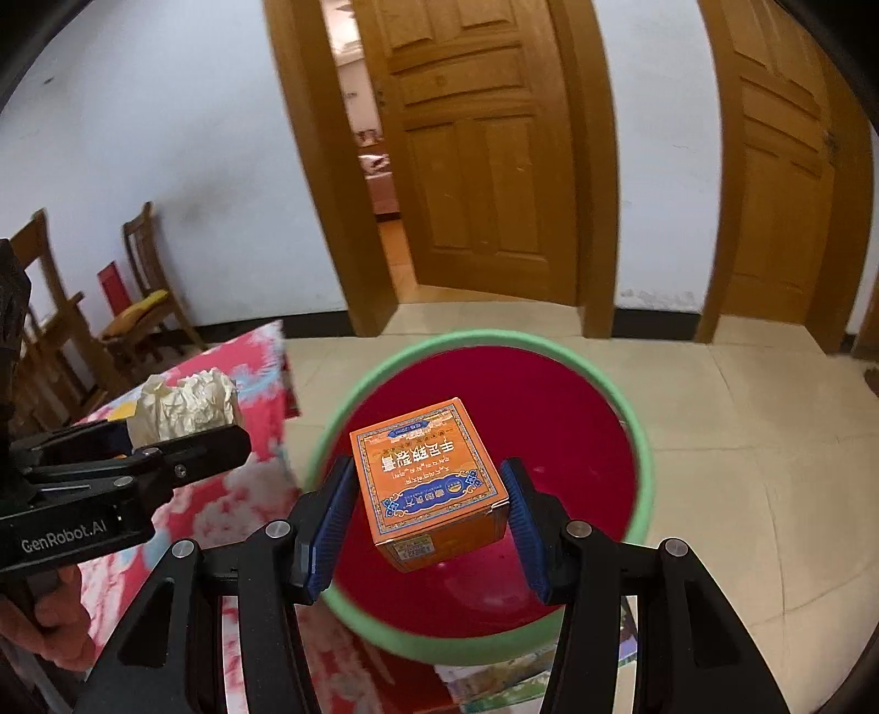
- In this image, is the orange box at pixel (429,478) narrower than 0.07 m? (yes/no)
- yes
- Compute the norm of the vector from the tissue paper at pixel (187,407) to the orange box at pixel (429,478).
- approximately 0.109 m
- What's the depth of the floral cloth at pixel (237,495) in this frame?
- approximately 0.193 m
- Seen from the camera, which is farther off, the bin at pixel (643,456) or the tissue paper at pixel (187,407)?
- the bin
